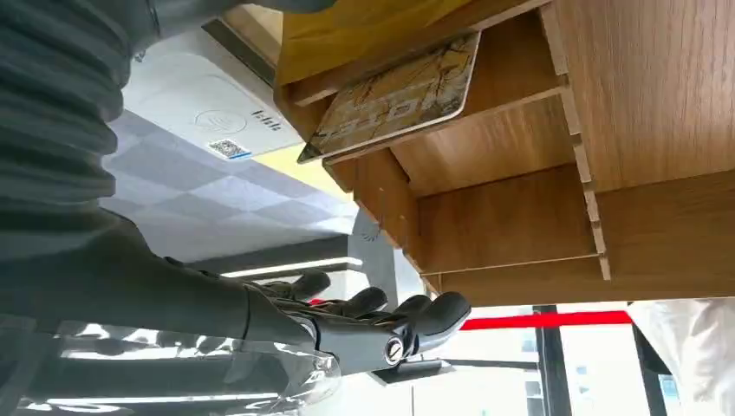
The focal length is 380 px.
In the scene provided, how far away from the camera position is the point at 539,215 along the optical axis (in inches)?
7.89

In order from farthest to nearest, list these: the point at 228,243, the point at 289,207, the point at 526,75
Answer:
the point at 228,243 → the point at 289,207 → the point at 526,75

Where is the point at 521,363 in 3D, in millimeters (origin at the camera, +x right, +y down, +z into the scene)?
(1368, 1369, 3331)

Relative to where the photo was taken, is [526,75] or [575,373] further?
[575,373]

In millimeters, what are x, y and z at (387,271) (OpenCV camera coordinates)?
(67, 219, 1347)

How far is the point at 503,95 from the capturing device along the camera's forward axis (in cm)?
12.8

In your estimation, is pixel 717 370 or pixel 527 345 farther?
pixel 527 345

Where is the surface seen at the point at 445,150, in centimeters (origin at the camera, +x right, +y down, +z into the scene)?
(4.3, -3.4, 21.2)

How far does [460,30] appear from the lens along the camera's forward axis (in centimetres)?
11.3

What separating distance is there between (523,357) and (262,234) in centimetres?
260.1

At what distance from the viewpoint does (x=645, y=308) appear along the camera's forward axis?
2.640 ft

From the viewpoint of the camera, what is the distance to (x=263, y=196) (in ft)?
8.324

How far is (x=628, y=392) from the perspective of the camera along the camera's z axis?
110.58 inches

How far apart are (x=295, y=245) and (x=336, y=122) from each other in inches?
143.25

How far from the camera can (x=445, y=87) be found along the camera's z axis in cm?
9.8

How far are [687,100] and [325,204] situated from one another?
2553mm

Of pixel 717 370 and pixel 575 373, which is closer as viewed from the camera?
pixel 717 370

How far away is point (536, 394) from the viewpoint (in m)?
3.186

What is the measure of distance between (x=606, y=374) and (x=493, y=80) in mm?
3588

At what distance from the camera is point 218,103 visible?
0.217 m

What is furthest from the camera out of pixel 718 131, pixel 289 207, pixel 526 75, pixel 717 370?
pixel 289 207

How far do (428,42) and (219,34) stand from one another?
0.402 ft

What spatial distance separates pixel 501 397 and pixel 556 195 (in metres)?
3.742
